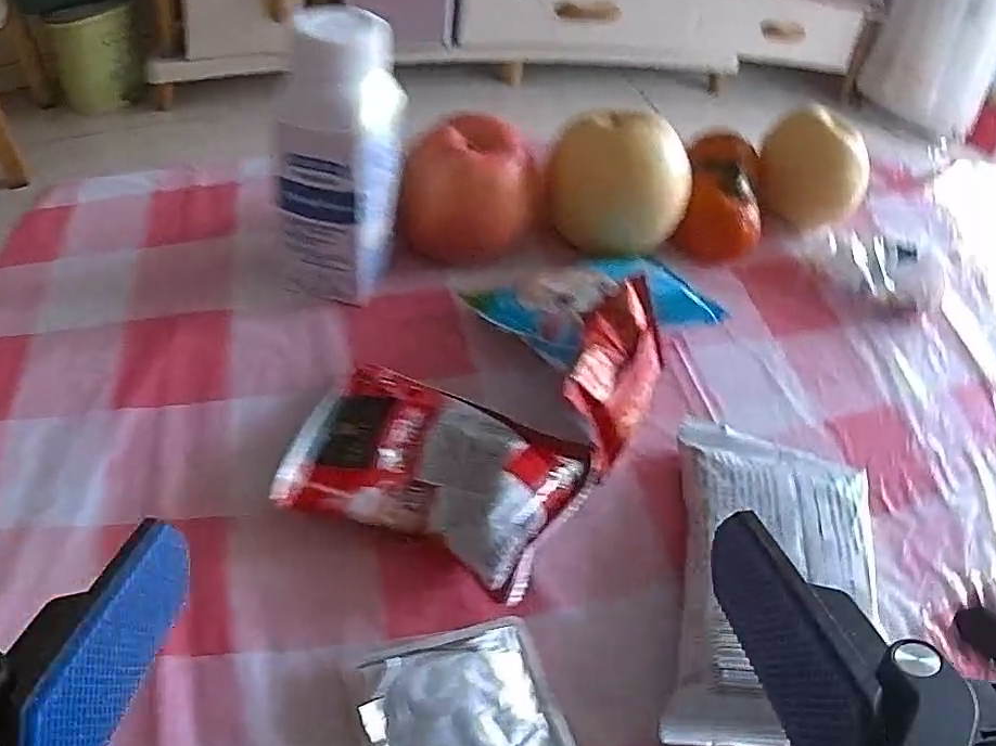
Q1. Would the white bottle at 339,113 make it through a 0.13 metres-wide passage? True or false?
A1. True.

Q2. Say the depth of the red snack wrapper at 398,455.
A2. 24.4 centimetres.

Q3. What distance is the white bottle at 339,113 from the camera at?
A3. 24.8 centimetres.

